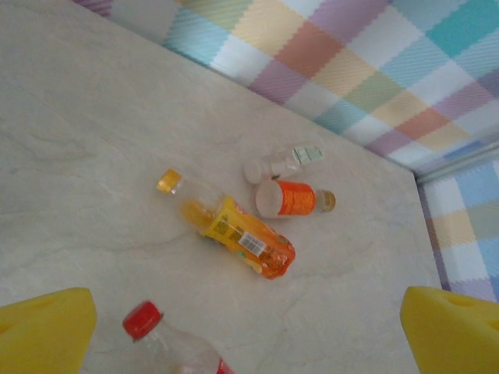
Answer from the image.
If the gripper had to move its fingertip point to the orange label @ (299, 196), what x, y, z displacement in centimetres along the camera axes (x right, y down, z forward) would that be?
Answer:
(8.1, -2.2, 37.3)
